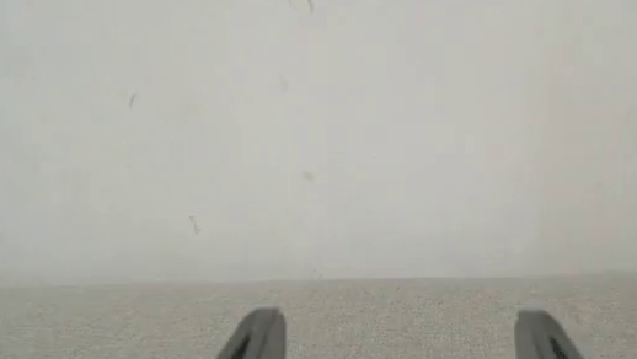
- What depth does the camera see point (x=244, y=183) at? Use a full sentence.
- The depth of point (x=244, y=183) is 61.6 centimeters.
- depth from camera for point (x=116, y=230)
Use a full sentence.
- The estimated depth of point (x=116, y=230) from the camera is 67.0 centimeters.
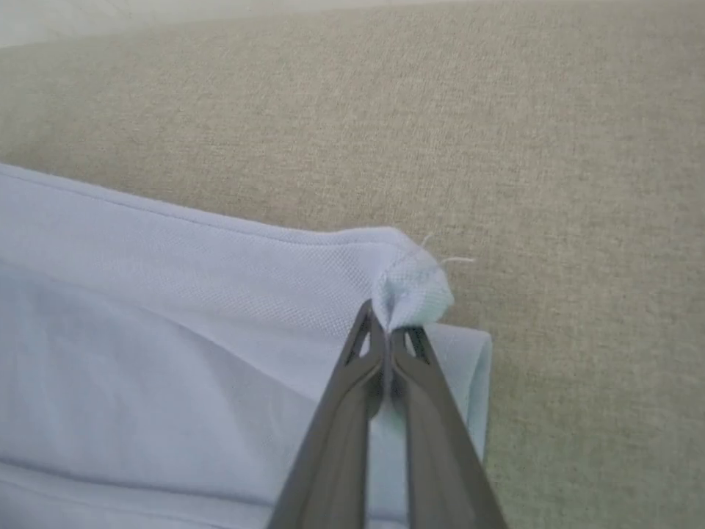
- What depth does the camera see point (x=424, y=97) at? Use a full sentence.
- The depth of point (x=424, y=97) is 19.3 centimeters.
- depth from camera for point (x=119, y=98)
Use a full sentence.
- The estimated depth of point (x=119, y=98) from the camera is 27.2 centimeters.
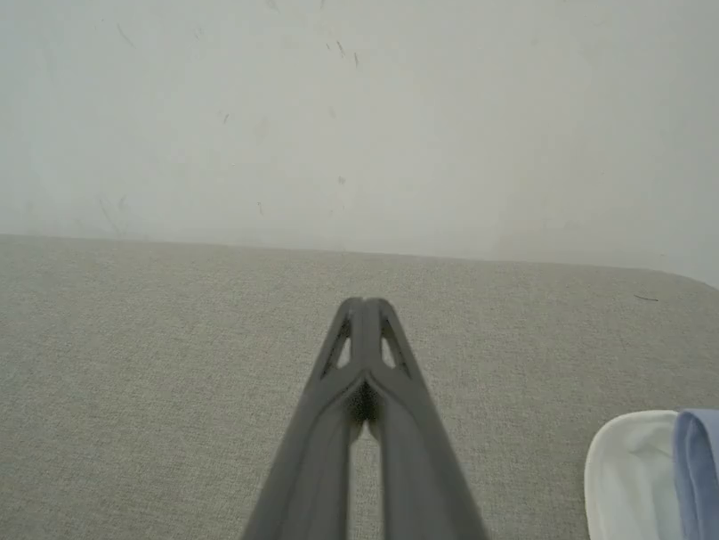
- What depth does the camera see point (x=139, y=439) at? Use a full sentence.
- The depth of point (x=139, y=439) is 27.1 centimeters.
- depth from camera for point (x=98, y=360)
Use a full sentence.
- The estimated depth of point (x=98, y=360) from the camera is 33.0 centimeters.
